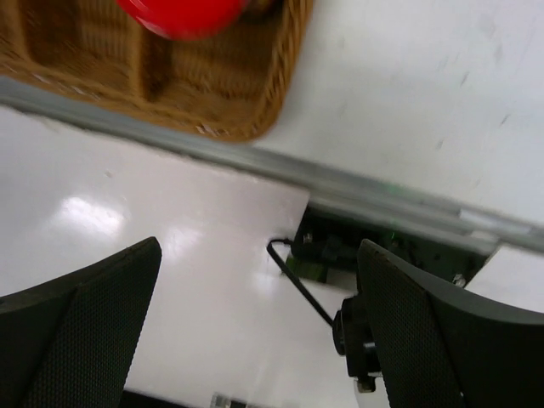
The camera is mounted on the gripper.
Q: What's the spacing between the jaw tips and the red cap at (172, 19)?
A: 99 millimeters from the fingertips.
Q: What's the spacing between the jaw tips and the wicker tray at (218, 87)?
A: 184 millimeters from the fingertips.
